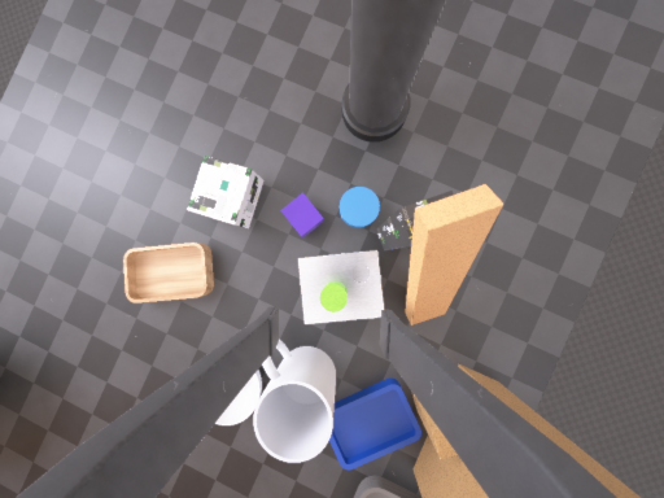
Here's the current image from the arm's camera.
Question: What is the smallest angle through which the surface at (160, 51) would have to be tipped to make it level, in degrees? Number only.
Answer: 0

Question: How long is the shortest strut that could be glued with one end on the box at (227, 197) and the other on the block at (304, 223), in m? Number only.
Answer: 0.04

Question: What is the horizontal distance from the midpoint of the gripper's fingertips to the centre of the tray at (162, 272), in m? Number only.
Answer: 0.23

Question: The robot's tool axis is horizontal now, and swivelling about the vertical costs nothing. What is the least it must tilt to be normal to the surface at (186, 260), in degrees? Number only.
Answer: 90

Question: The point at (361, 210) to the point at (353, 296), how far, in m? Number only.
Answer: 0.11

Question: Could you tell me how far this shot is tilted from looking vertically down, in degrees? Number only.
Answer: 4

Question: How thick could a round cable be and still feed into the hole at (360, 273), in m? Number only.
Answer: 0.02

